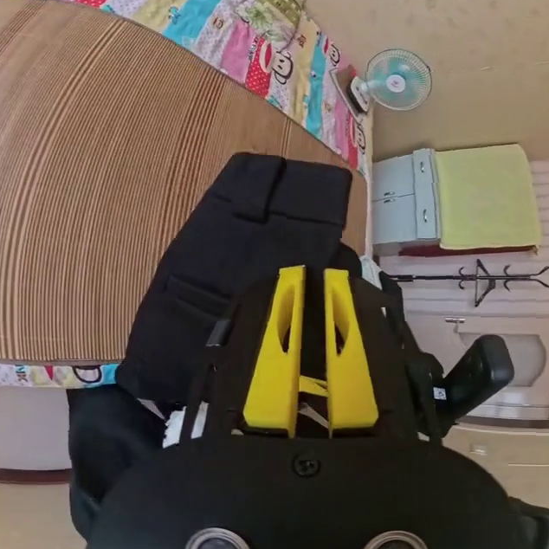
### From where this photo was taken, how far away is the point at (353, 114)?
1.153 m

### Need depth of the point at (282, 121) from the camera.
0.812 m

### The point at (259, 90) to the point at (221, 87), how far?
0.165 m

### What depth does the camera see the point at (259, 90) at?
0.727 m

